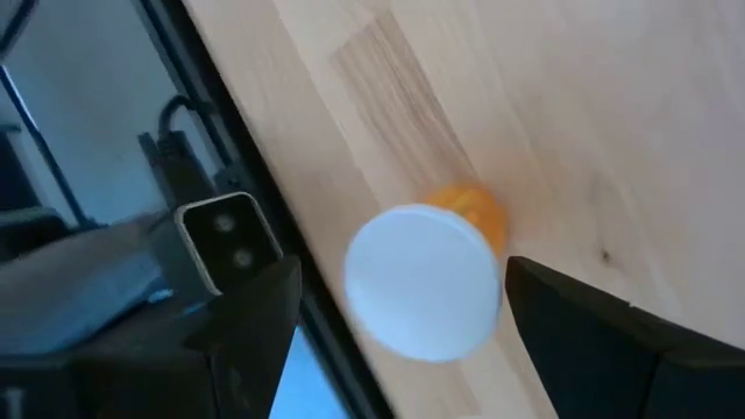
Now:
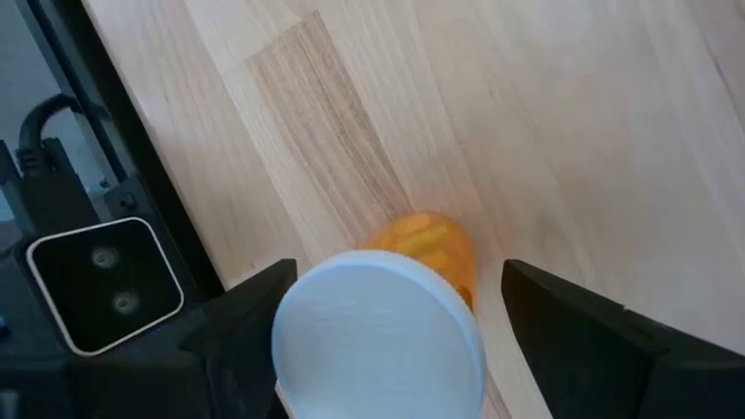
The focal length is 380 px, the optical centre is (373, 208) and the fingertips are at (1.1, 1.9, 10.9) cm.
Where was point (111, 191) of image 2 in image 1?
[219, 173]
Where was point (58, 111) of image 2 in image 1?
[177, 109]
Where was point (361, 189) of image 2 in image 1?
[429, 158]
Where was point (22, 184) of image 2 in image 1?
[164, 166]
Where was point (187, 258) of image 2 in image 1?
[280, 225]
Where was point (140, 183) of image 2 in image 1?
[242, 165]
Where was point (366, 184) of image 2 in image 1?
[433, 153]
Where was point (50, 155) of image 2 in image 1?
[179, 144]
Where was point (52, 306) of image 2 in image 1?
[200, 260]
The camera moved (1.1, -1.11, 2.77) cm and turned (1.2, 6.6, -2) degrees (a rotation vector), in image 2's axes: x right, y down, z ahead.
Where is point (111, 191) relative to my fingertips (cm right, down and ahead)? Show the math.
Match in image 1: (219, 173)
Lens distortion: small
Without the rotation = (219, 173) rotated by (-1.2, -6.6, 2) degrees = (167, 173)
Parallax in x = 167 - 111 = 56 px
Pixels from centre = 167 - 373 = -206 px
Depth = (focal length * move right - pixels from centre * move ahead) / parallax = (380 * 1.1 - (-206) * 2.77) / 56 = (418 - (-570.62)) / 56 = 988.62 / 56 = 17.7 cm
Right of the camera: about -12.4 cm
Down from the camera: about -0.8 cm
Offset = (right, down, depth) - fingertips = (-12.4, -0.8, 17.7) - (1.1, 1.9, 10.9) = (-13.5, -2.7, 6.8) cm
Would closing now pinch that exact spot? no
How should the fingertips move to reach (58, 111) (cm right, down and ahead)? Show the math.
Match in image 1: (177, 109)
Lens distortion: small
Without the rotation = (177, 109) rotated by (-1.2, -6.6, 2) degrees = (123, 103)
Parallax in x = 123 - 58 = 65 px
Pixels from centre = 123 - 373 = -250 px
Depth = (focal length * move right - pixels from centre * move ahead) / parallax = (380 * 1.1 - (-250) * 2.77) / 65 = (418 - (-692.5)) / 65 = 1110.5 / 65 = 17.1 cm
Right of the camera: about -14.4 cm
Down from the camera: about -4.5 cm
Offset = (right, down, depth) - fingertips = (-14.4, -4.5, 17.1) - (1.1, 1.9, 10.9) = (-15.5, -6.4, 6.2) cm
Would closing now pinch that exact spot? no
